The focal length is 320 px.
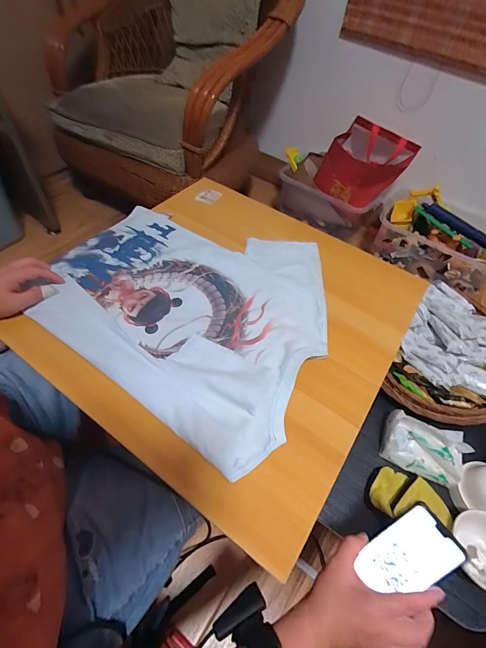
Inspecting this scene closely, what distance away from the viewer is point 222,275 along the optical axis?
62.4cm

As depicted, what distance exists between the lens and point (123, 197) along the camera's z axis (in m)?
1.321

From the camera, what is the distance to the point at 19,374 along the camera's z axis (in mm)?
522

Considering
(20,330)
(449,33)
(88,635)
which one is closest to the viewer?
(88,635)

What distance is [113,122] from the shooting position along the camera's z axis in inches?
42.60

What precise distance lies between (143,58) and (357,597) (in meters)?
1.733

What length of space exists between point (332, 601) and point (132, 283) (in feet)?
1.805

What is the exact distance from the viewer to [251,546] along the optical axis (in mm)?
369

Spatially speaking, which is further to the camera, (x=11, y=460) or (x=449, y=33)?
(x=449, y=33)

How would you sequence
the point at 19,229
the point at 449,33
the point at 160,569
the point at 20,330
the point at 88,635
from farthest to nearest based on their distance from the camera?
the point at 19,229 → the point at 449,33 → the point at 20,330 → the point at 160,569 → the point at 88,635

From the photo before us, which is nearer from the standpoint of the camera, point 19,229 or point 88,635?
point 88,635

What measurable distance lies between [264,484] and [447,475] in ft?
1.300

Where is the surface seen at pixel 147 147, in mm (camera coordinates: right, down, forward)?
(-315, -583, 1054)

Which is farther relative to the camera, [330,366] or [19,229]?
[19,229]

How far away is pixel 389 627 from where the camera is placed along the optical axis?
1.189 feet

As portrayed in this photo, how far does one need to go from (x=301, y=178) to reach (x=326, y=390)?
1.155m

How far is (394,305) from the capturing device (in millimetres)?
624

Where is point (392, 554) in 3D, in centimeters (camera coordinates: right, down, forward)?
(19.5, 30.0, 41.6)

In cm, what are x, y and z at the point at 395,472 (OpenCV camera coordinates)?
(28.6, 27.7, 59.7)

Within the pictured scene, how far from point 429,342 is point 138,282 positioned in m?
0.660

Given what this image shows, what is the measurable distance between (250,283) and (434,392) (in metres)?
0.452

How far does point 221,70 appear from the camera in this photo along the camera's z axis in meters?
0.936

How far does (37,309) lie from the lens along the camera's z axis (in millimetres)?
536
